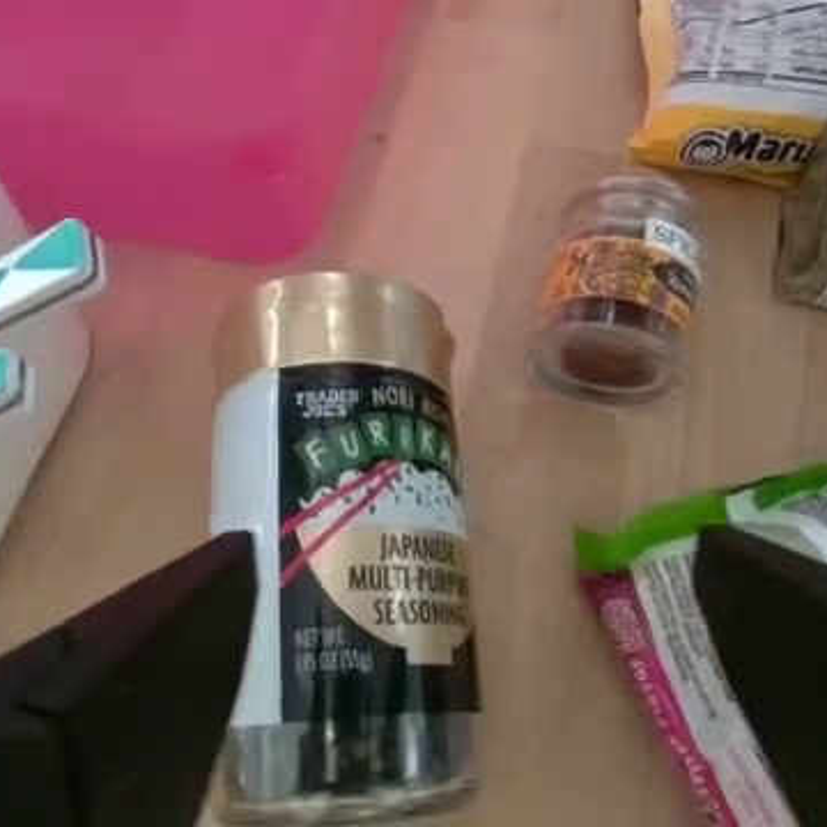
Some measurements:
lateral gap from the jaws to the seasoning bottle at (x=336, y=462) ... Left: 2.3 cm.
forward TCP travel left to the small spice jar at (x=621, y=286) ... 8.6 cm.
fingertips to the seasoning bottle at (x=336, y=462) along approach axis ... 4.1 cm.
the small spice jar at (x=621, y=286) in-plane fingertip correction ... Right: 4.3 cm, then up: 2.4 cm.
